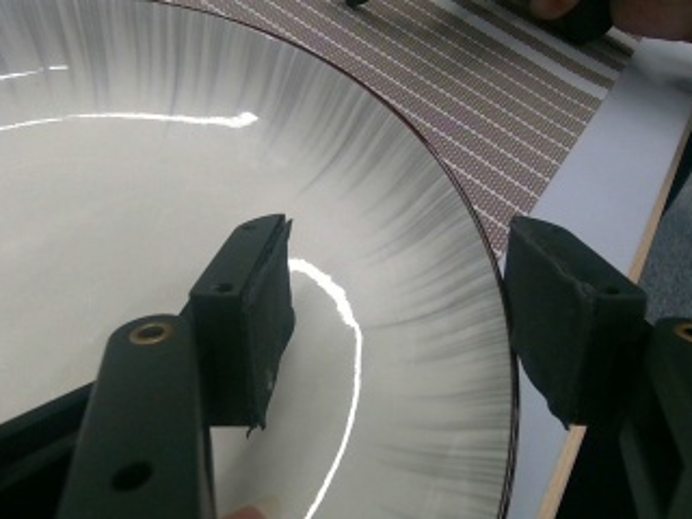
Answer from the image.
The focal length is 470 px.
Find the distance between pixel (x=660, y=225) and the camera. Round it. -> 1.13 meters, roughly.
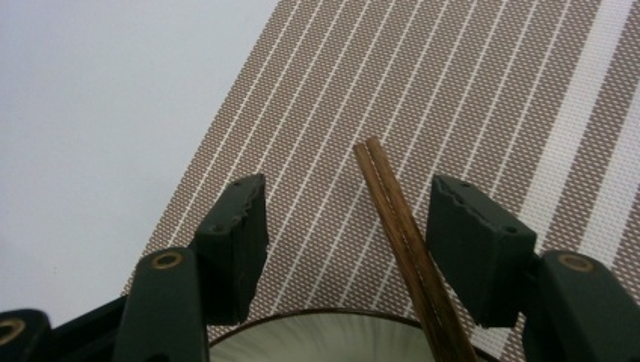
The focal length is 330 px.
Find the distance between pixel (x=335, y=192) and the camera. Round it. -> 0.15 meters, roughly.
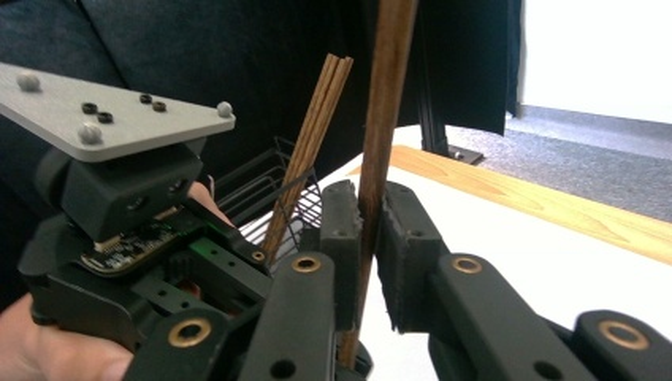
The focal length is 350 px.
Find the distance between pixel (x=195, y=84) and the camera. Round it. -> 1.04 meters, roughly.
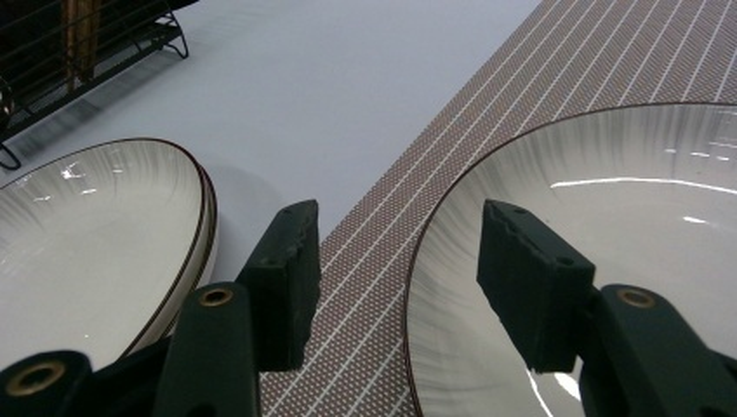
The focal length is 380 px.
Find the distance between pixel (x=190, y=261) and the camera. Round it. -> 0.15 meters, roughly.
